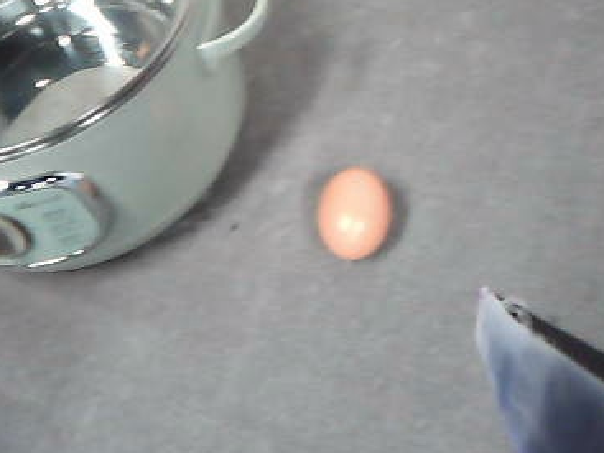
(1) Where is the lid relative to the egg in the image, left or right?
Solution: left
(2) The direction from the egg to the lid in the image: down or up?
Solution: up
